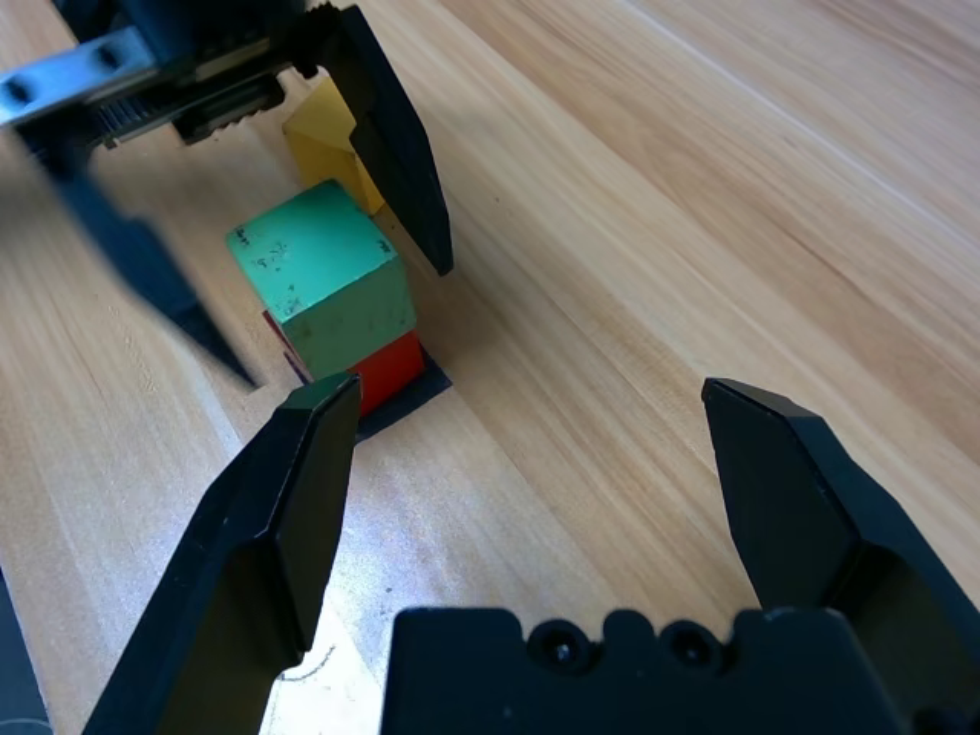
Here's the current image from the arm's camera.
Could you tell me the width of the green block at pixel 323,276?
4.3 centimetres
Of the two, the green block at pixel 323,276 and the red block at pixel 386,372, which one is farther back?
the red block
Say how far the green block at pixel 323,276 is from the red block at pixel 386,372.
5.7 centimetres
